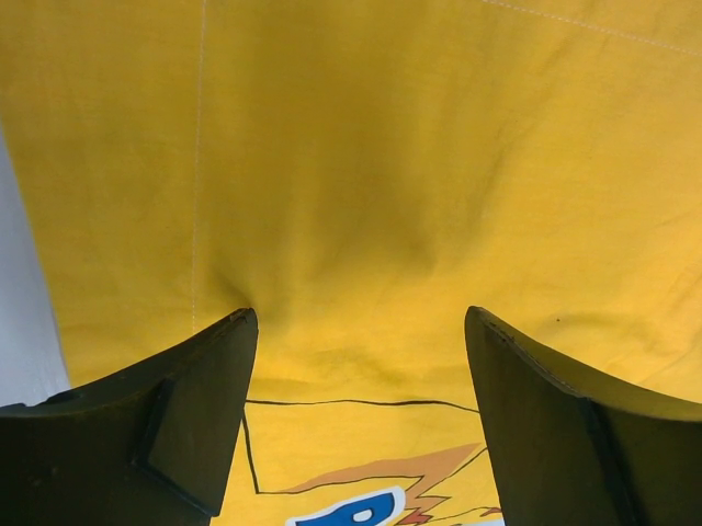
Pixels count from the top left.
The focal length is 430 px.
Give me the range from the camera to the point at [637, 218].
I'd estimate 6.9 inches.
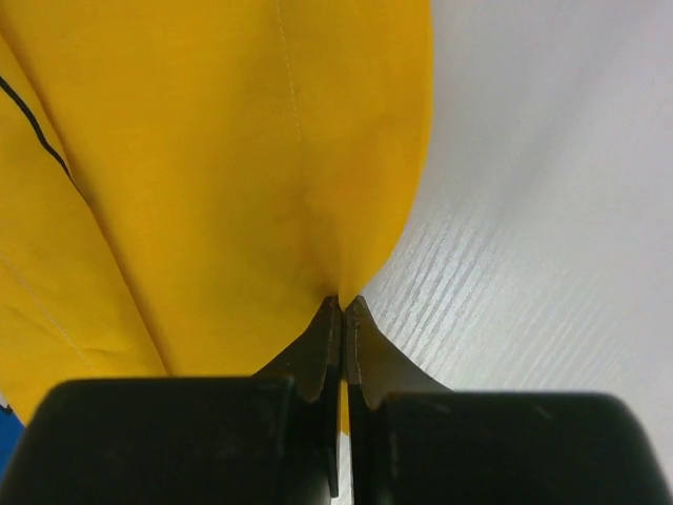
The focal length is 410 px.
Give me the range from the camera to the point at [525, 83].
I'd estimate 5.0 inches.
